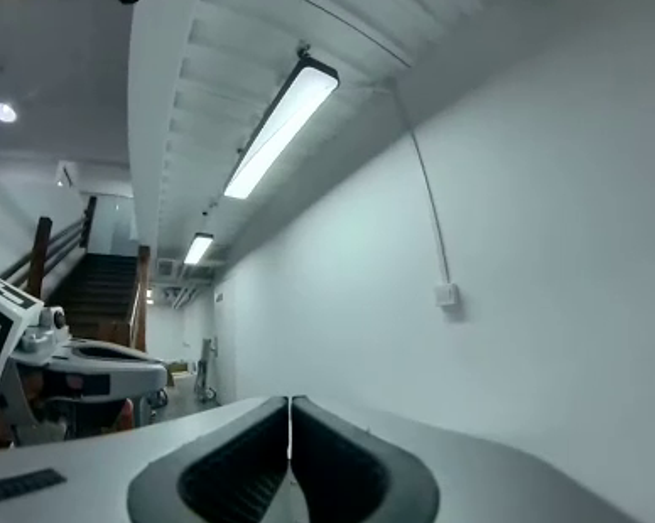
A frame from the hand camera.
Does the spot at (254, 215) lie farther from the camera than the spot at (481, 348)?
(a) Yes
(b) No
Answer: a
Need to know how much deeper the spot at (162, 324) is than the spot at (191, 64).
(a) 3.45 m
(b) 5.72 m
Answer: a
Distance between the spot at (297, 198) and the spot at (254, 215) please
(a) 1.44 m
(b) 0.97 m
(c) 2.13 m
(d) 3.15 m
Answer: b
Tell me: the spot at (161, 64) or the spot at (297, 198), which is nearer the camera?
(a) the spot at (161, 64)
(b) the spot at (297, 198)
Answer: a
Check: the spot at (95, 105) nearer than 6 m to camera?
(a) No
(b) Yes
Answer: b
